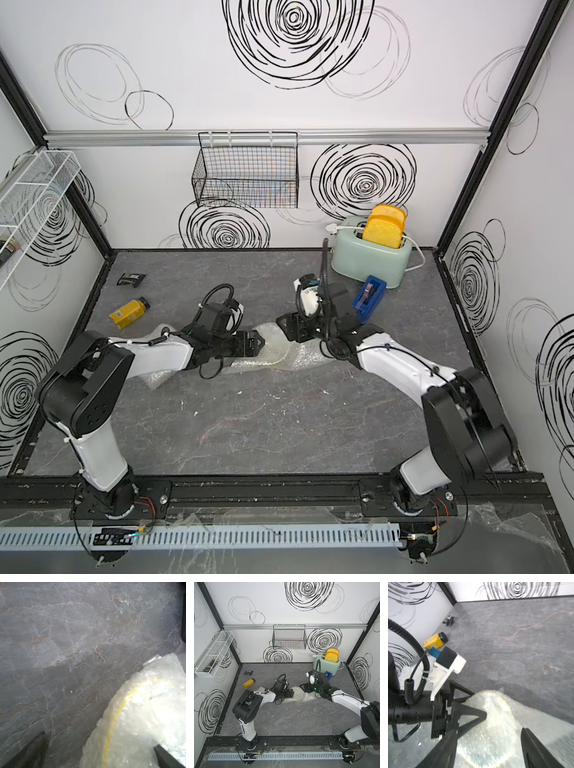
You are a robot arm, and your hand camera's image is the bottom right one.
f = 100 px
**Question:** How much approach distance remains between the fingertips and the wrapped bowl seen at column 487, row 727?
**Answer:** 67 mm

